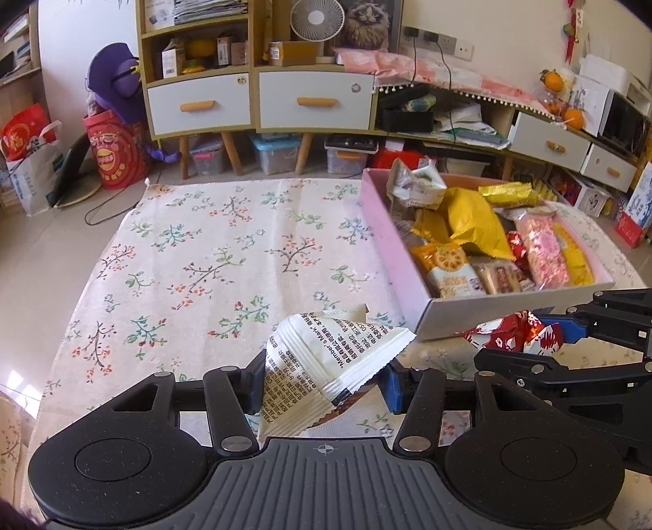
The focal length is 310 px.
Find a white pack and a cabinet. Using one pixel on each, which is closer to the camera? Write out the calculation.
White pack: pixel (326, 367), depth ≈ 11.9 cm
Cabinet: pixel (265, 102), depth ≈ 84.1 cm
Compare the depths: 11.9 < 84.1
Closer to the camera: white pack
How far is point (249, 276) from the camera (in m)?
0.267
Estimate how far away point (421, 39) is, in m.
0.874
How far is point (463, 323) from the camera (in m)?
0.211
